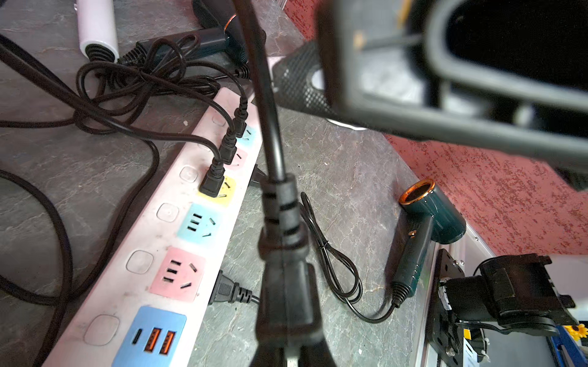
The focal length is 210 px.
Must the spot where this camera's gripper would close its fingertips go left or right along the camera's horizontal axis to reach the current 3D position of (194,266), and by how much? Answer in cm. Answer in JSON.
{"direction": "left", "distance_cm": 8.4}

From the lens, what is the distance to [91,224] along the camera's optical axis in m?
0.178

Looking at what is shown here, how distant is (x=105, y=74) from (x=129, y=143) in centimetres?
7.9

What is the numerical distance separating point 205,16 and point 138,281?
376mm

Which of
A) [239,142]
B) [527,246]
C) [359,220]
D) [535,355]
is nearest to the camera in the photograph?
[239,142]

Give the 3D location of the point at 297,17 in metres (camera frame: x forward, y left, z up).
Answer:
(0.625, -0.016, 0.467)

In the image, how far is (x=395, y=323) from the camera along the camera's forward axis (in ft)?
0.986

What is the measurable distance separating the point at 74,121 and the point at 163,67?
10.8 centimetres

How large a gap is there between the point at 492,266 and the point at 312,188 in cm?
28.8

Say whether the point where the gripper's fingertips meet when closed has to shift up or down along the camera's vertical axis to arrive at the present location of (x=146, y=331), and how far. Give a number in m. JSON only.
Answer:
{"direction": "down", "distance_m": 0.048}

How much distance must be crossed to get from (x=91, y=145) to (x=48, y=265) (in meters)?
0.105

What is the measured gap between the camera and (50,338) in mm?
139

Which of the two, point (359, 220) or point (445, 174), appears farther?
point (445, 174)

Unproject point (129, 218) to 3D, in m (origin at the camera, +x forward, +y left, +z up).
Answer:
(0.193, 0.152, -0.032)

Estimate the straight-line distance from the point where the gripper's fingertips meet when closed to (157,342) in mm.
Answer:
121

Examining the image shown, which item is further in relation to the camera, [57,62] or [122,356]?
[57,62]

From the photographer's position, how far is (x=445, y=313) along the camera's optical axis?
0.343 meters

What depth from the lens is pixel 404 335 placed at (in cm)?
30.0

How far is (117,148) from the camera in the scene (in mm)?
214

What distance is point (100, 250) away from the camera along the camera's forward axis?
17.3 centimetres

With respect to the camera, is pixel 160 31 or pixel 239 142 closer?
pixel 239 142

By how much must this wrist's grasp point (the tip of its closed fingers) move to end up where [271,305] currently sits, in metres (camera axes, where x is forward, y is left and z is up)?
(-0.038, 0.006, 0.019)

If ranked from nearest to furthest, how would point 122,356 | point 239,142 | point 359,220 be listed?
point 122,356, point 239,142, point 359,220

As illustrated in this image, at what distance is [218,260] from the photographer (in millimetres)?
189

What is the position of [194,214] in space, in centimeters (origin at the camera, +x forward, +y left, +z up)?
(19.6, 9.2, -2.9)

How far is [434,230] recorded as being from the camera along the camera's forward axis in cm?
41.2

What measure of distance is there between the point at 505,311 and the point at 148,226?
1.406 ft
